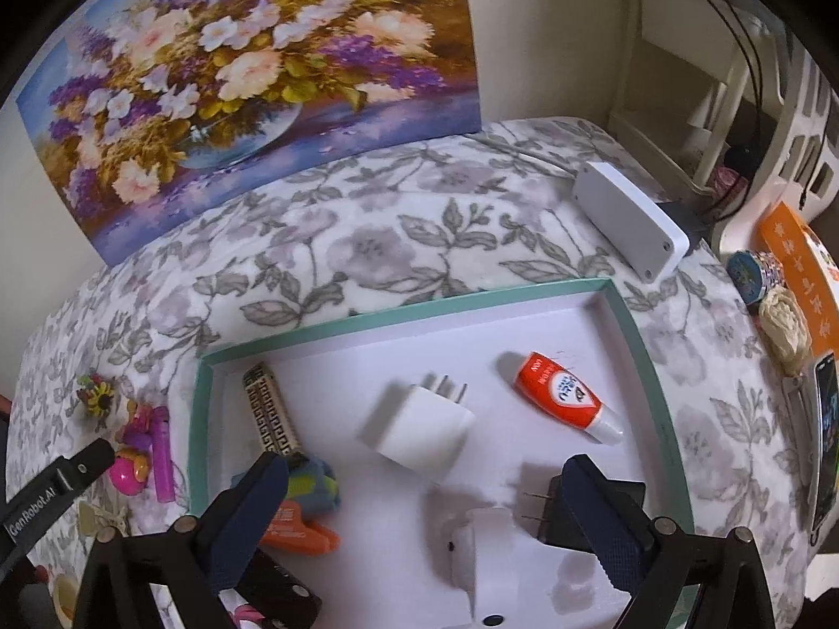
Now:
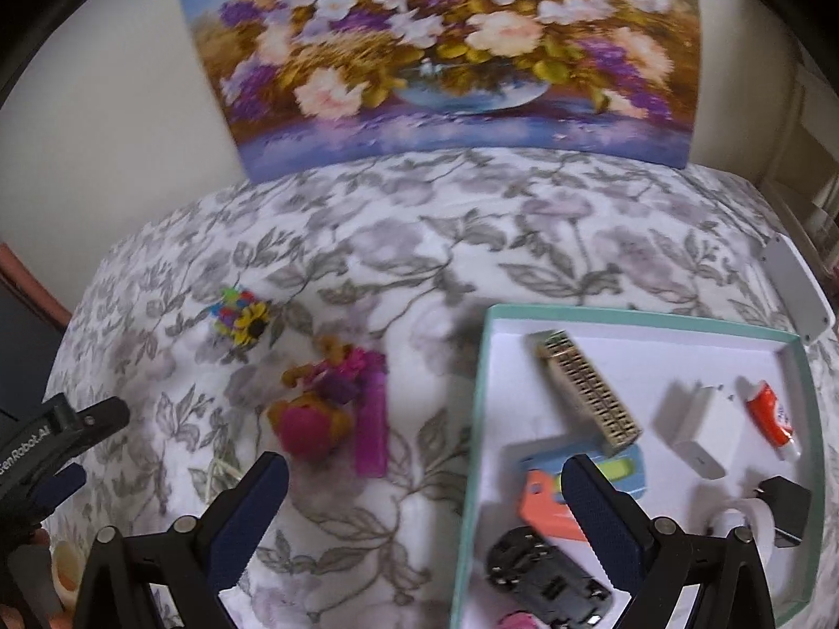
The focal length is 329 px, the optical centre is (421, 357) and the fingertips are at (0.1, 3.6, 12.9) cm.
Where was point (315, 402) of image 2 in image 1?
[126, 453]
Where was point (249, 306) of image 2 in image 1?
[94, 387]
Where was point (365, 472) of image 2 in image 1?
[162, 499]
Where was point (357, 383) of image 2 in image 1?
[148, 433]
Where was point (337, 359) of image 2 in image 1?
[132, 419]
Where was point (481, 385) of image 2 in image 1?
[193, 425]
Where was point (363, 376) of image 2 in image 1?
[152, 427]
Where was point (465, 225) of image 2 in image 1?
[217, 279]
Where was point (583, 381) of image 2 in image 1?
[259, 408]
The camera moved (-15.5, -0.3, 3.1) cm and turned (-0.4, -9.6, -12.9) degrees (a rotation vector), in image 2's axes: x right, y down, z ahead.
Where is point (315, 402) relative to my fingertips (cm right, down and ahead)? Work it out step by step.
Match in image 1: (126, 453)
Lens distortion: too large to triangulate
Depth by eye ~ 18.0 cm
Right of the camera ~ -6.1 cm
Down from the camera ~ 2.5 cm
Offset = (right, down, depth) - fingertips = (-6.1, 2.5, 18.0) - (0.1, 3.6, 12.9) = (-6.2, -1.1, 5.1) cm
If I closed now, would that point be between the fingertips? no
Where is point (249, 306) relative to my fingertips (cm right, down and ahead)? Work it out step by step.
Match in image 1: (94, 387)
Lens distortion: too large to triangulate
Depth by eye ~ 22.1 cm
Right of the camera ~ -12.9 cm
Down from the camera ~ -3.9 cm
Offset = (right, down, depth) - fingertips = (-12.9, -3.9, 22.1) - (0.1, 3.6, 12.9) = (-13.0, -7.5, 9.2) cm
If I closed now, would that point be between the fingertips? no
